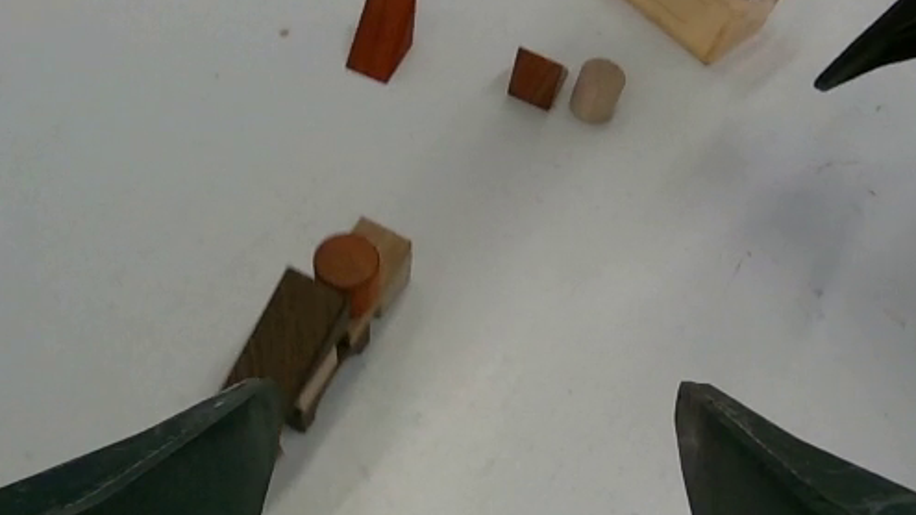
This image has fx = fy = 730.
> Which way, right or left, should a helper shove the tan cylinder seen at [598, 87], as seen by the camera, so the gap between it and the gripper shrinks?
Left
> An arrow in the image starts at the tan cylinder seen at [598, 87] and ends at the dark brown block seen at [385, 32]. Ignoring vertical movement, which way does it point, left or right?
Left
